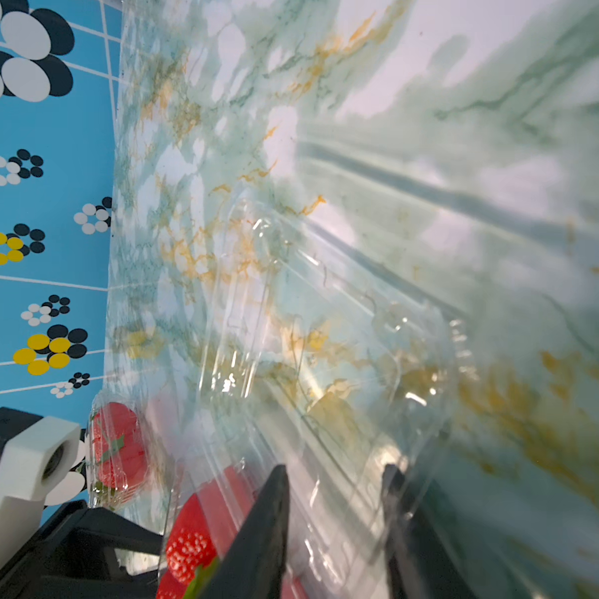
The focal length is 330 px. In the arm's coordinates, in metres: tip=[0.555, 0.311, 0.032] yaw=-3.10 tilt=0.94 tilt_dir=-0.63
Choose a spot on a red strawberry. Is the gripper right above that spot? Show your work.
Red strawberry: at (192, 552)
Spot straight below the gripper: (351, 472)
Error right in the picture ≈ -0.070 m
Error up in the picture ≈ -0.047 m
Picture right, in the arm's axes = (cos(yaw), sin(yaw)) = (cos(-3.10), sin(-3.10)) = (-0.999, -0.042)
Picture up, in the arm's axes = (-sin(yaw), cos(yaw)) = (0.042, -0.999)
Move = error right × picture right + error up × picture up = -0.070 × (-0.999, -0.042) + (-0.047) × (0.042, -0.999) = (0.068, 0.050) m
New position = tip + move = (0.555, 0.311) + (0.068, 0.050) = (0.623, 0.361) m
Length of the move = √(0.068² + 0.050²) = 0.084 m
Lined up (within 0.02 m)? 0.084 ≥ 0.02, so no
